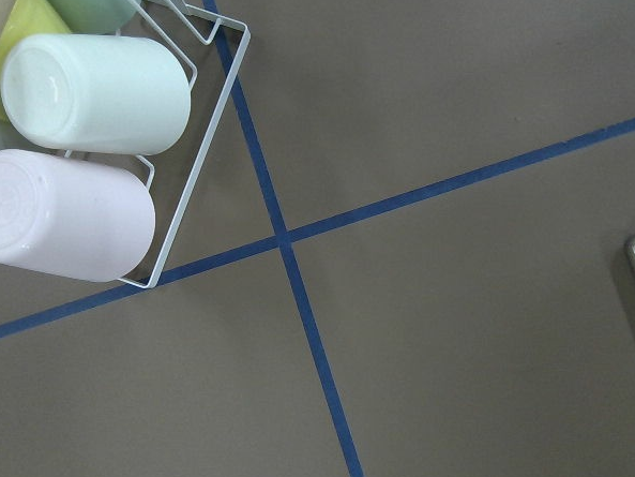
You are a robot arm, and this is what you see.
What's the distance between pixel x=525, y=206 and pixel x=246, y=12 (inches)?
roughly 10.9 in
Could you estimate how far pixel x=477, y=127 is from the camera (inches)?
It's 15.5 in away.
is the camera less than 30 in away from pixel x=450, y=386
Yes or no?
Yes.
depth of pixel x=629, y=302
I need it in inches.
It's 14.8 in away.
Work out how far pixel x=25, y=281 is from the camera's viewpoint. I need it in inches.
Pixel x=25, y=281 sits about 16.1 in away.
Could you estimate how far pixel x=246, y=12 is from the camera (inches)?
Estimated at 16.4 in.
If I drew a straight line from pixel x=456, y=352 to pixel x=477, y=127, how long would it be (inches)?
I'd say 7.0 in.
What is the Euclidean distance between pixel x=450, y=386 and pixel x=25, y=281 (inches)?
~13.8 in
